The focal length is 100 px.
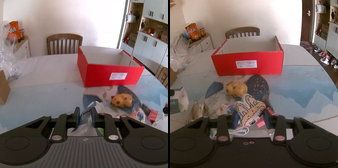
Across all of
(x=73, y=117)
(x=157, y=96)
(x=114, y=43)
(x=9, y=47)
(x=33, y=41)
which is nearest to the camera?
(x=73, y=117)

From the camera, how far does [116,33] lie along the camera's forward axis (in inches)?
50.30

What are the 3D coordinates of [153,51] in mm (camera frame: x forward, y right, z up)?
(1809, 1692, 816)

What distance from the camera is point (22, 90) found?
35.5 cm

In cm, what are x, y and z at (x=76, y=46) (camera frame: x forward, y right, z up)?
(124.2, -11.0, 51.3)

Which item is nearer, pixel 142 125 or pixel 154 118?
pixel 142 125

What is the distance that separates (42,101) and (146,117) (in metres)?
0.379

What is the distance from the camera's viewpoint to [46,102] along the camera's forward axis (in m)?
0.325

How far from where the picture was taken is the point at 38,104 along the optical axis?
31.4 cm

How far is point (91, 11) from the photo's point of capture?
994mm

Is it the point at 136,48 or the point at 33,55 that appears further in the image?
the point at 136,48

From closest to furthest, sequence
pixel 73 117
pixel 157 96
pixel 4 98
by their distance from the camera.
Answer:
pixel 73 117 < pixel 4 98 < pixel 157 96

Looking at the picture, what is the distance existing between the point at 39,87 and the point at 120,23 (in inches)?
56.02

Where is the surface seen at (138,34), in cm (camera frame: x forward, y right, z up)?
(214.4, 152.9, 140.6)

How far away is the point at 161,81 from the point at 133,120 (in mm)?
1156

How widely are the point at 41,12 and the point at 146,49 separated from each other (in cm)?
243.3

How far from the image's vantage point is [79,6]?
3.004 feet

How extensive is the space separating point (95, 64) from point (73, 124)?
0.892ft

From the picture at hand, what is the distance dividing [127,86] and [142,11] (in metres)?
2.751

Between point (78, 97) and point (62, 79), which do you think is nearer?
point (78, 97)

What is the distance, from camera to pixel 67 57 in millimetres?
618

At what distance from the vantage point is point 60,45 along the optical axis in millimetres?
1193

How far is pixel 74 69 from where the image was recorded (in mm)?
507
